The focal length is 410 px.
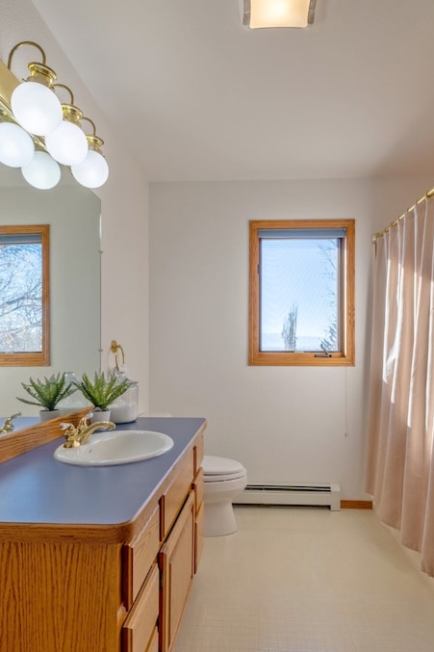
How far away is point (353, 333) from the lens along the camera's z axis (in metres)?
2.84

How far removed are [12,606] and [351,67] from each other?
2.14 meters

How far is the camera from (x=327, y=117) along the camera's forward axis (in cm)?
216

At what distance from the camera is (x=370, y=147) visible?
246 cm

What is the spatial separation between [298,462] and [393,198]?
196cm

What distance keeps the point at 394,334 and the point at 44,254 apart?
195 cm

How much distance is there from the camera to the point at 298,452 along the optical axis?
2843 millimetres

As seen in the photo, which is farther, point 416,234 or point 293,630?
point 416,234

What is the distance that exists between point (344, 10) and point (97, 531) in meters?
1.78

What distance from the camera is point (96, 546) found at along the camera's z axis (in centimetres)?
80

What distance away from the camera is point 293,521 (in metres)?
2.59

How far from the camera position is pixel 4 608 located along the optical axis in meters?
0.81

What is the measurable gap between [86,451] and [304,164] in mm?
2217

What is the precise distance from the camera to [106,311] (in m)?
2.14

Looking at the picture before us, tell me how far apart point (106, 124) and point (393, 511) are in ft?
8.58

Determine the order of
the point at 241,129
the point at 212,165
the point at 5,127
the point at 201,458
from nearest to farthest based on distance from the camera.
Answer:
the point at 5,127 < the point at 201,458 < the point at 241,129 < the point at 212,165

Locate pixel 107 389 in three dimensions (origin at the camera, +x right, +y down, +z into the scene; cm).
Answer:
(-49, 29, 186)

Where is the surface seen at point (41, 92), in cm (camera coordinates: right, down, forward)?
(-54, -72, 135)

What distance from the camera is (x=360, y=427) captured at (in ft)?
9.24

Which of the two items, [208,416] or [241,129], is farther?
[208,416]

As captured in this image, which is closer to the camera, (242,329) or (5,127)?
(5,127)

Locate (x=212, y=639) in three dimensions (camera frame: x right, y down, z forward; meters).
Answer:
(-0.02, 1.21, 1.53)

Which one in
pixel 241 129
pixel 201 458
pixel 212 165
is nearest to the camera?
pixel 201 458
